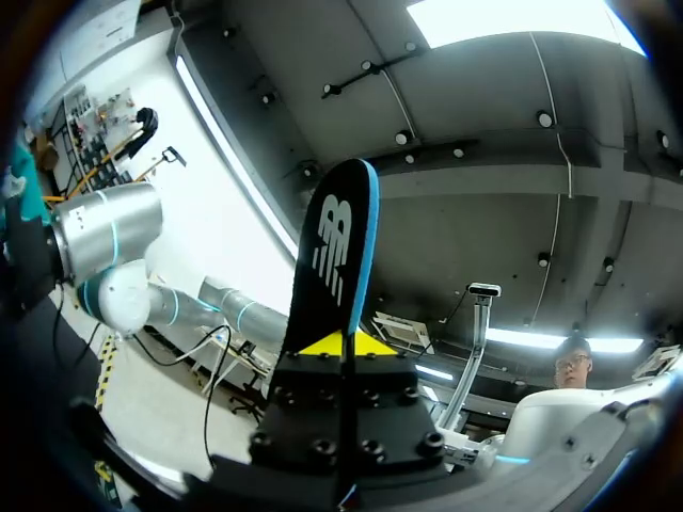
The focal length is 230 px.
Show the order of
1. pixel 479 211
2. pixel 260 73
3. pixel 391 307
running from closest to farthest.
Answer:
pixel 479 211 → pixel 260 73 → pixel 391 307

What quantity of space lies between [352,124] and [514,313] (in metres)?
3.25

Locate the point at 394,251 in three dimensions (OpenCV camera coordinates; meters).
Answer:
(0.694, -0.005, 3.194)

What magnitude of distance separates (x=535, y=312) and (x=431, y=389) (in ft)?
9.71

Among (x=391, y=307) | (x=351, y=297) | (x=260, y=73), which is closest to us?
(x=351, y=297)

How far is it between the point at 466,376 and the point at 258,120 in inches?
136.83

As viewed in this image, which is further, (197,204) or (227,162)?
(227,162)

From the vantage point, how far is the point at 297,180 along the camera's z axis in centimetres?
317.9

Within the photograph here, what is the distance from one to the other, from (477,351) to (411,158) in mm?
1907

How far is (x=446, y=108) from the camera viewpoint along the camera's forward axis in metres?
1.54

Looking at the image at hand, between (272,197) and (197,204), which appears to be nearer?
(197,204)

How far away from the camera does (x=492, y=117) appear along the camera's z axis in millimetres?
1342

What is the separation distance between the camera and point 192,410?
1450 mm

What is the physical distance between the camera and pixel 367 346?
0.09 meters

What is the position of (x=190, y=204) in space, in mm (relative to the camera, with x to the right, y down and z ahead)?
(-2023, -615, 2372)

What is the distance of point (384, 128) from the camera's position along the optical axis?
6.779 ft

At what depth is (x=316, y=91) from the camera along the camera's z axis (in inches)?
83.92

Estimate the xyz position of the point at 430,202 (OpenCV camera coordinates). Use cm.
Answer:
(93.2, -54.5, 232.2)

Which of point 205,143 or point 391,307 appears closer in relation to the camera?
point 205,143

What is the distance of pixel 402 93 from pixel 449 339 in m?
3.96

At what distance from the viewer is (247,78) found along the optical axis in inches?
91.70

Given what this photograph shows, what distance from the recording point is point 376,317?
3.70 m

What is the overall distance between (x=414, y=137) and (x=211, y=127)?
8.409ft
